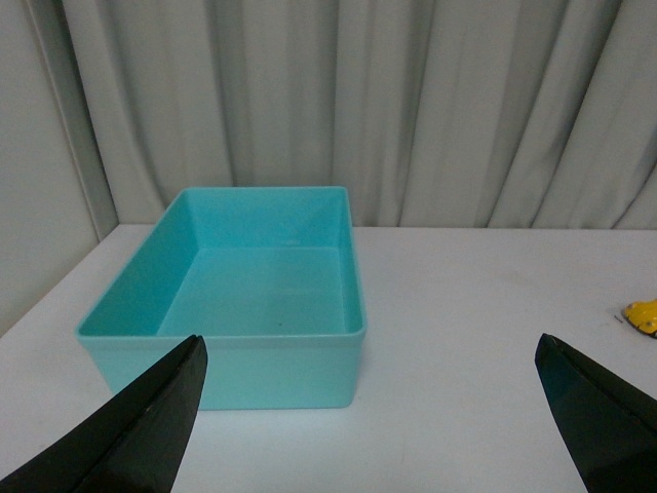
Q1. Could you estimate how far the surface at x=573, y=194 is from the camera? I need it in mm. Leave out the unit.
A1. 634

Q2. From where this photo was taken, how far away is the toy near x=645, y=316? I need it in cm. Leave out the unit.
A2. 48.2

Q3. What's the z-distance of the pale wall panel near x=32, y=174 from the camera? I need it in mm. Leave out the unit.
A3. 518

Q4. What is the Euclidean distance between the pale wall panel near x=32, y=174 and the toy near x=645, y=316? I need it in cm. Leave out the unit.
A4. 77.6

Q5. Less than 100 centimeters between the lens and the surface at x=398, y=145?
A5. yes

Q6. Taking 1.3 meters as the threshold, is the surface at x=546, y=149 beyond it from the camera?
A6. no

